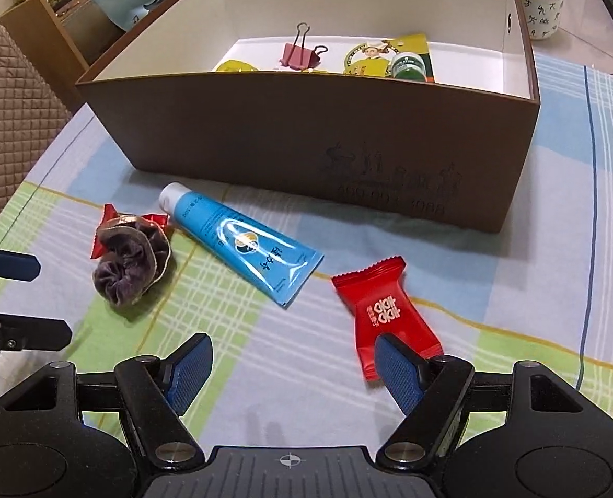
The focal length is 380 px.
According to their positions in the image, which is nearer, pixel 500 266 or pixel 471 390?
pixel 471 390

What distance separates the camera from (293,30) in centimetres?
42.8

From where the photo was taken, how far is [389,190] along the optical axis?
256mm

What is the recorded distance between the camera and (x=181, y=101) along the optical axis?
24.6 centimetres

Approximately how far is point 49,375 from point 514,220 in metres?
0.282

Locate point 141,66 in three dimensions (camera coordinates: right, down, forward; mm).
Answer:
(-162, -183, 334)

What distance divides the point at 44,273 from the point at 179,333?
187 millimetres

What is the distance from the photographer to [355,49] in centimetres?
39.0

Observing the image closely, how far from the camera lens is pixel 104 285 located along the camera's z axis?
0.879 ft

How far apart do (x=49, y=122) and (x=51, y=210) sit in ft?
2.501

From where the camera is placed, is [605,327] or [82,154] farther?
[82,154]

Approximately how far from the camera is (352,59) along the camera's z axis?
0.383 metres

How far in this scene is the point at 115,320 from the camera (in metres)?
0.282

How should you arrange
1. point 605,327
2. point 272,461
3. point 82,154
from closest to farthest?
1. point 272,461
2. point 605,327
3. point 82,154

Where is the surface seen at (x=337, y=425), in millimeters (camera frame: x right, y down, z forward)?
(19, 103, 213)

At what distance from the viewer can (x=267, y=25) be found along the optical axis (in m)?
0.432

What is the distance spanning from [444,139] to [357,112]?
5.0 centimetres

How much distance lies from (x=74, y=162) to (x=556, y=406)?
0.504 meters

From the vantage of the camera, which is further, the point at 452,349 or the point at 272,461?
the point at 452,349

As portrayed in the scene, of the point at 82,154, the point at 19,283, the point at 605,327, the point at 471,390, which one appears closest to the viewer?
the point at 471,390

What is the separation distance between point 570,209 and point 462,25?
229mm

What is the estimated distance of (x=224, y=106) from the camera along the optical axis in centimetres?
23.8

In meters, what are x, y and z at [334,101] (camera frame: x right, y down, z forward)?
(0.016, -0.081, 0.204)
